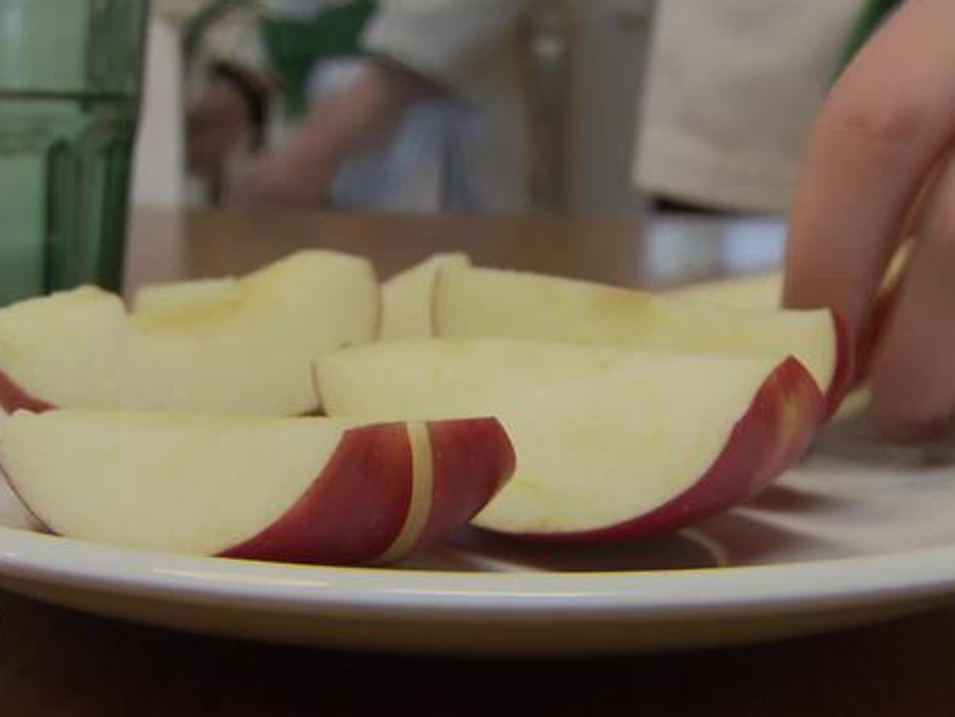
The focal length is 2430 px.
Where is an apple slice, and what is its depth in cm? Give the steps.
Pixel: (251, 481)
Opposite edges: (3, 469), (500, 485)
Size in pixels = sqrt((500 - 3)**2 + (485 - 469)**2) = 497 px
True size ~ 6.5 cm
Depth = focal length * true size / size in pixels = 2430 * 6.5 / 497 = 31.8 cm
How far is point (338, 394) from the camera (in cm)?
37.7
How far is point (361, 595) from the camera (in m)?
0.274
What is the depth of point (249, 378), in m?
0.405
